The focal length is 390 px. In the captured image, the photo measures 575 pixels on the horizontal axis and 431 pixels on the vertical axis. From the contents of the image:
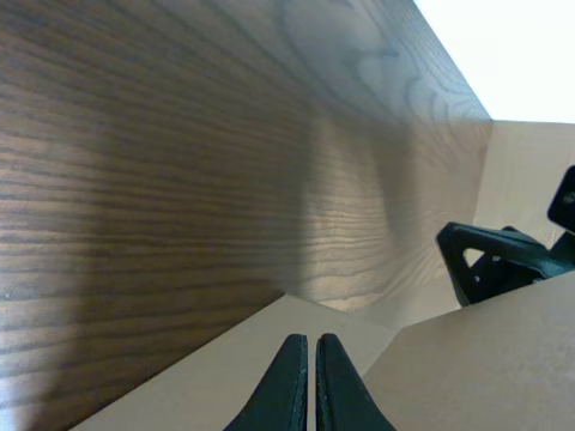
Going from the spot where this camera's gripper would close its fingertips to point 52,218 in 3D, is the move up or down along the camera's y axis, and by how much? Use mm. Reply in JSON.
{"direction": "up", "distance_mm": 33}

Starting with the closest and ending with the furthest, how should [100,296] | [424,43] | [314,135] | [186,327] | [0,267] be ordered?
[0,267] → [100,296] → [186,327] → [314,135] → [424,43]

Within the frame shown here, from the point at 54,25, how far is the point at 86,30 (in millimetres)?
12

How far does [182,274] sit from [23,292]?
0.266 ft

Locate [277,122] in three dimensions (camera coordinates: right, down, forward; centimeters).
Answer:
(-0.7, -6.5, 27.3)

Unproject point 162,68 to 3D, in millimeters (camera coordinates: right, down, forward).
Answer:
(-62, -73, 197)

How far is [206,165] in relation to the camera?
0.754 ft

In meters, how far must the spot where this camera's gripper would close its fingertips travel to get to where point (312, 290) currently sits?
0.27

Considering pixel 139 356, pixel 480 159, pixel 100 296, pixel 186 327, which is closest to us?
pixel 100 296

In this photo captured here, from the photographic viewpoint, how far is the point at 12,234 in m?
0.16

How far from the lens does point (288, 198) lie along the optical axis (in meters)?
0.30

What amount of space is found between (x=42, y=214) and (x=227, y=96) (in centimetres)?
11.8

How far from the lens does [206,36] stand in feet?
0.70

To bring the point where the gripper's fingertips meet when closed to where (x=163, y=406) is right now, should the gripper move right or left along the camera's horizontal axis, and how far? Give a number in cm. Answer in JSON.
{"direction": "left", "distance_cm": 6.7}

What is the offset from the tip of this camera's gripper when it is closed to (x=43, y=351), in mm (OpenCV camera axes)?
(-112, 26, 81)

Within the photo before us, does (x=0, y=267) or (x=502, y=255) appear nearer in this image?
(x=0, y=267)

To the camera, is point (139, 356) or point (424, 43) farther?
point (424, 43)

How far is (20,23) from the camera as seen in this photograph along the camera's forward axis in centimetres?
14.8

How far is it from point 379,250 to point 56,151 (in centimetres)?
37.2

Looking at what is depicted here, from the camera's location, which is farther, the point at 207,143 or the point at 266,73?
the point at 266,73

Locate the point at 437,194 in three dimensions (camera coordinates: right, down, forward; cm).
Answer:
(25.0, -3.5, 63.2)

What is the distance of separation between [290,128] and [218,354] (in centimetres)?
16.3

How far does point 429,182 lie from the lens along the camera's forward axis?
0.58 meters

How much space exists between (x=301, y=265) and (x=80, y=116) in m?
0.21

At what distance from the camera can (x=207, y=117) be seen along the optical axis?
0.737ft

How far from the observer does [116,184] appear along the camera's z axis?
0.19 m

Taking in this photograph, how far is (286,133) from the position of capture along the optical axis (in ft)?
0.93
